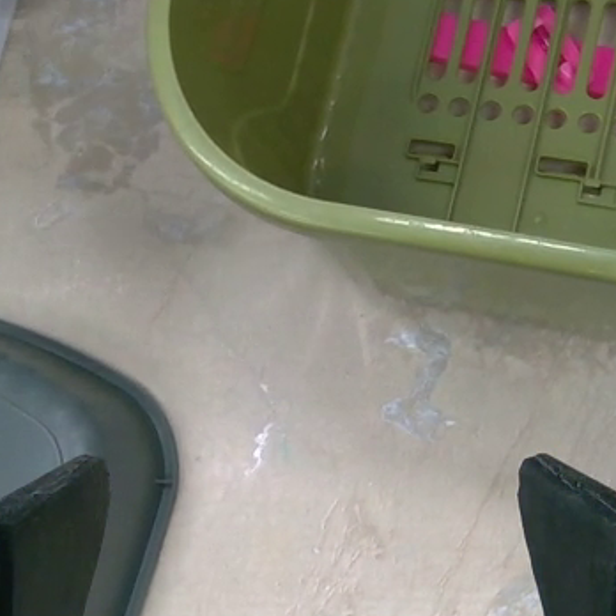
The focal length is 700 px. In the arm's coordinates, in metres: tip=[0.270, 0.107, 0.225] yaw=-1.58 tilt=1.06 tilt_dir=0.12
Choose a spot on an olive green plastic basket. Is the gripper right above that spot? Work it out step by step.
Olive green plastic basket: pixel (450, 108)
Where the gripper would land: (410, 489)
Offset right in the image ≈ 0.027 m
Offset up in the image ≈ 0.191 m
Image right, in the arm's axes = (cos(yaw), sin(yaw)) = (cos(-1.58), sin(-1.58)) = (-0.009, -1.000)
Image up, in the arm's axes = (-sin(yaw), cos(yaw)) = (1.000, -0.009)
Move = offset right × image right + offset up × image up = 0.027 × (-0.009, -1.000) + 0.191 × (1.000, -0.009) = (0.191, -0.029) m
Goal = tip + move = (0.270, 0.107) + (0.191, -0.029) = (0.461, 0.078) m
Length of the move = √(0.191² + (-0.029)²) = 0.193 m
Lined up (within 0.02 m)? 0.193 ≥ 0.02, so no
